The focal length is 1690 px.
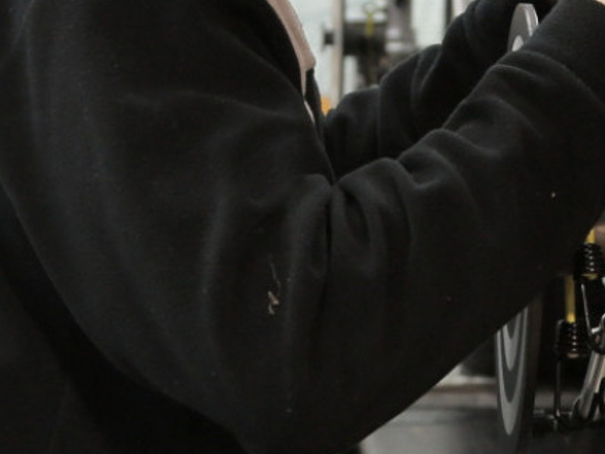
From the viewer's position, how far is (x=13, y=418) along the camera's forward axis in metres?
1.08

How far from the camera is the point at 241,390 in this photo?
93 centimetres

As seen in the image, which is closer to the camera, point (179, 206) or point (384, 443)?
point (179, 206)

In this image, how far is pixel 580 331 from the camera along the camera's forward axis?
4.71ft

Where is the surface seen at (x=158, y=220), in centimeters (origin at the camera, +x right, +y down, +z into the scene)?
(-8, 0, 92)

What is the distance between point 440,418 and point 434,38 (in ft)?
12.2

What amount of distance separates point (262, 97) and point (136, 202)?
10 centimetres

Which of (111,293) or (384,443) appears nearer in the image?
(111,293)

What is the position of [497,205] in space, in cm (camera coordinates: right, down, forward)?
(11, -1, 95)

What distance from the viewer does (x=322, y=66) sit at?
7.93 metres

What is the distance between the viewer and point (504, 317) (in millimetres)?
984

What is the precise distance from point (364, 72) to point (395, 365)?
11.4 feet

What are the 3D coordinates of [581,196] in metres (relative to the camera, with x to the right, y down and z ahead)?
(0.16, -0.02, 0.97)

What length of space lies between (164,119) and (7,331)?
0.71 ft

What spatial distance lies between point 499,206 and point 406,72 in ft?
2.09

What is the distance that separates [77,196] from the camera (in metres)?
0.94

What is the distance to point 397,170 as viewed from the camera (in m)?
0.97

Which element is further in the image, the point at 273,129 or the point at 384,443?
the point at 384,443

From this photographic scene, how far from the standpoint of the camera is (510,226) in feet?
3.13

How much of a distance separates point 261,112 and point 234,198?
63mm

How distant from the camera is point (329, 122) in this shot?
1.60 m
